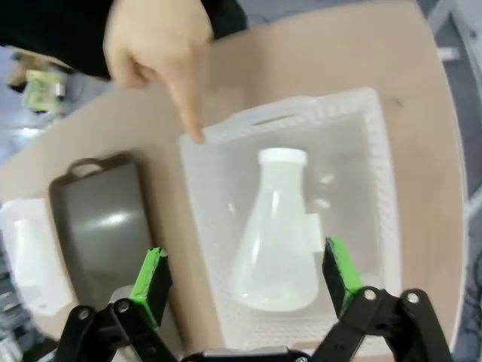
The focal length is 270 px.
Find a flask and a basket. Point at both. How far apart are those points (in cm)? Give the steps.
Flask: pixel (276, 241), depth ≈ 27.3 cm
Basket: pixel (350, 204), depth ≈ 31.1 cm
Difference across the image ≈ 10.2 cm
Depth difference = 31.1 - 27.3 = 3.8 cm
Distance = sqrt(difference across the image^2 + depth difference^2) = sqrt(10.2^2 + 3.8^2) = 10.9 cm
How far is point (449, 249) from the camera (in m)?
0.27
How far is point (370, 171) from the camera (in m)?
0.30
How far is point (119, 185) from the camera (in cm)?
43.2
